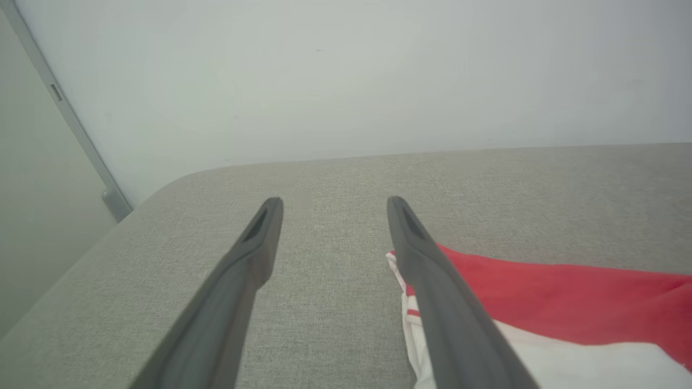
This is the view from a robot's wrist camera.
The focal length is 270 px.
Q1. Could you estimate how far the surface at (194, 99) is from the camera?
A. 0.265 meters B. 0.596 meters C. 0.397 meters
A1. B

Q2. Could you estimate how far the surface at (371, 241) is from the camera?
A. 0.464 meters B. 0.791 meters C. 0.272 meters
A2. C

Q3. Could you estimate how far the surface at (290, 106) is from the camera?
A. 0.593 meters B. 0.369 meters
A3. A

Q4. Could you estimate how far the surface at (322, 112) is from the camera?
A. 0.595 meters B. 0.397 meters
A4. A

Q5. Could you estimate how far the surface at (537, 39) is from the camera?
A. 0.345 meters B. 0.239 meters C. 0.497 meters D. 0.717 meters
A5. C

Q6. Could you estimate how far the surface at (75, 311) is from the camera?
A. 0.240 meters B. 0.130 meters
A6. A

